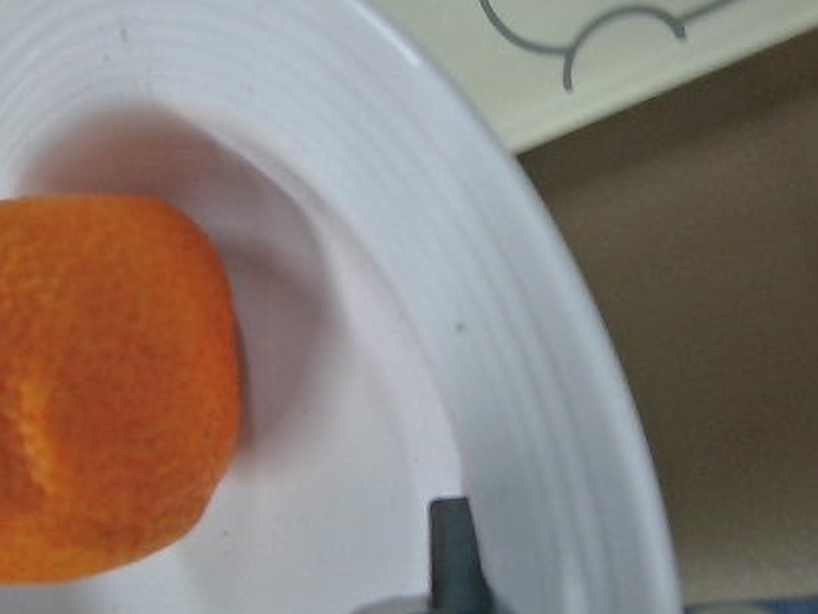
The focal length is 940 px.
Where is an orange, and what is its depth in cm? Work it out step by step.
Position in the image: (35, 360)
Edges: (22, 198), (48, 580)
Size in pixels = sqrt((48 - 22)^2 + (580 - 198)^2) = 383 px
Actual size ≈ 6.8 cm
Distance = focal length * actual size / size in pixels = 940 * 6.8 / 383 = 16.7 cm
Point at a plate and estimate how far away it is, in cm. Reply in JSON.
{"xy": [182, 63], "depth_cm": 15.8}
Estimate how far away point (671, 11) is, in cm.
21.6
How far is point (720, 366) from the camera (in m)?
0.219
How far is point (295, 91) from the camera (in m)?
0.141
